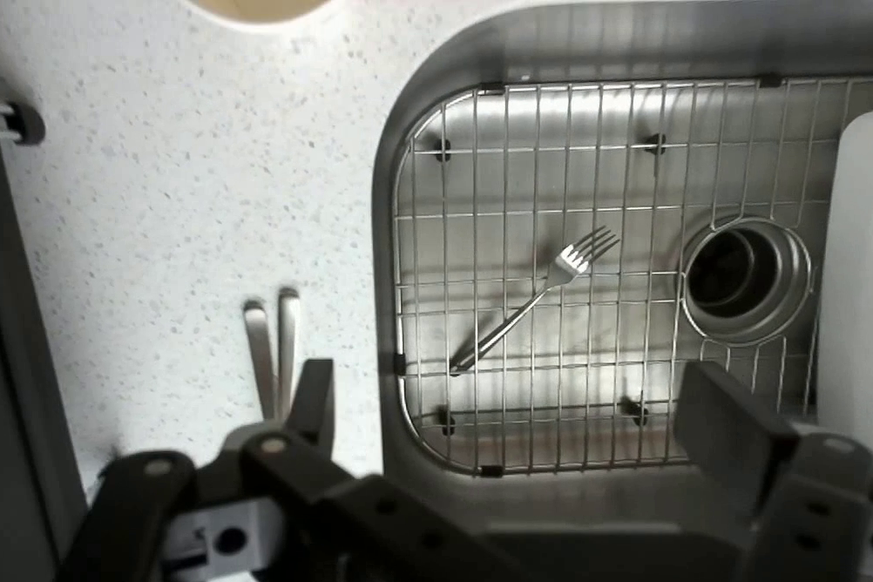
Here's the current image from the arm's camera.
> Any idea how wide the drain at 746,280 is?
115 mm
> Could you estimate how far the drain at 746,280 is from the camera?
626 mm
